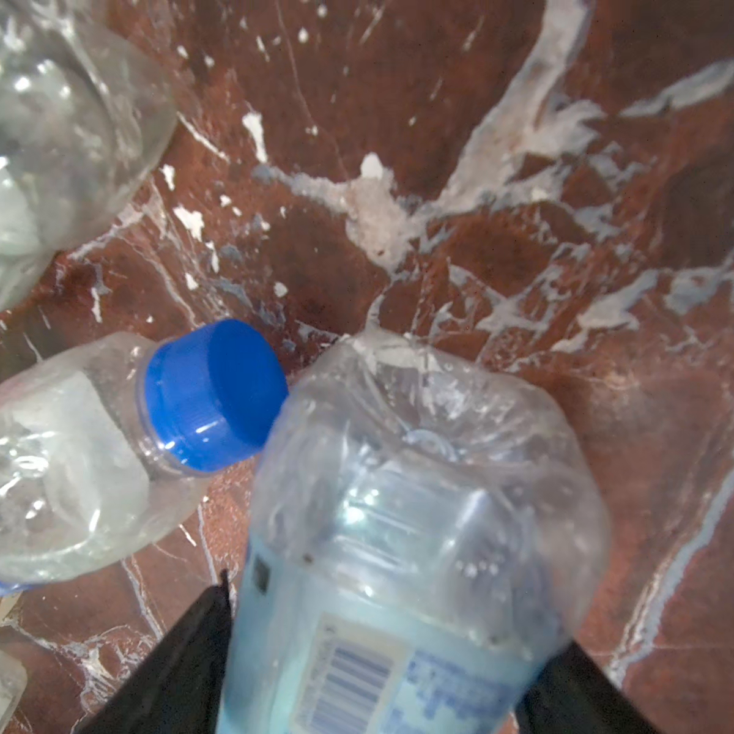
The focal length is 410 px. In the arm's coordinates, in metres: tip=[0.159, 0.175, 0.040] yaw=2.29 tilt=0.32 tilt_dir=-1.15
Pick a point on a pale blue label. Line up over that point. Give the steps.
Pale blue label: at (380, 667)
Going straight down, the gripper lands at: (357, 606)
Offset right in the picture ≈ 0.011 m
Offset up in the picture ≈ 0.016 m, after correcting for the viewing angle (in raw pixels, the point is below the landing spot)
Picture right, in the arm's axes = (cos(yaw), sin(yaw)) = (cos(2.29), sin(2.29)) = (-0.659, 0.752)
Picture up, in the arm's axes = (-sin(yaw), cos(yaw)) = (-0.752, -0.659)
Move = offset right * picture right + offset up * picture up = 0.011 * (-0.659, 0.752) + 0.016 * (-0.752, -0.659) = (-0.019, -0.002) m
Target = tip + move = (0.159, 0.175) + (-0.019, -0.002) = (0.140, 0.173) m
Length of the move = sqrt((-0.019)^2 + (-0.002)^2) = 0.019 m
Lined up to begin with (within 0.02 m)? 0.019 < 0.02, so yes
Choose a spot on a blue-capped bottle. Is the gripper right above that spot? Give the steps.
Blue-capped bottle: at (44, 476)
Going straight down, the gripper lands at: (357, 606)
Offset right in the picture ≈ -0.066 m
Offset up in the picture ≈ 0.030 m
Picture right, in the arm's axes = (cos(yaw), sin(yaw)) = (cos(2.29), sin(2.29)) = (-0.659, 0.752)
Picture up, in the arm's axes = (-sin(yaw), cos(yaw)) = (-0.752, -0.659)
Move = offset right * picture right + offset up * picture up = -0.066 * (-0.659, 0.752) + 0.030 * (-0.752, -0.659) = (0.021, -0.069) m
Target = tip + move = (0.159, 0.175) + (0.021, -0.069) = (0.180, 0.106) m
Length of the move = sqrt(0.021^2 + (-0.069)^2) = 0.072 m
Lined up (within 0.02 m)? 0.072 >= 0.02, so no
